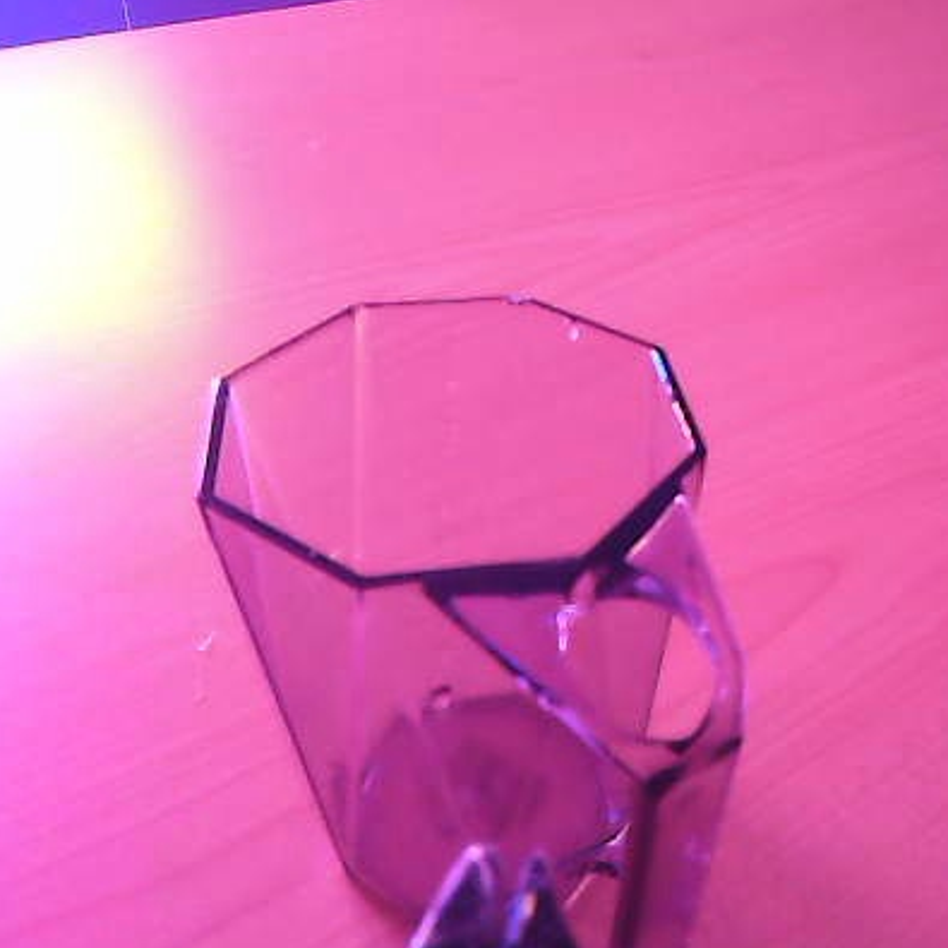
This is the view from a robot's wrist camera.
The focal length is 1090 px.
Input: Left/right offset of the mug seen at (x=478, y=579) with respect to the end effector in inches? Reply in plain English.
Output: From here, 0.4in left.
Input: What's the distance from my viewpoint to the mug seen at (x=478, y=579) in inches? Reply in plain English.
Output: Roughly 5.8in.
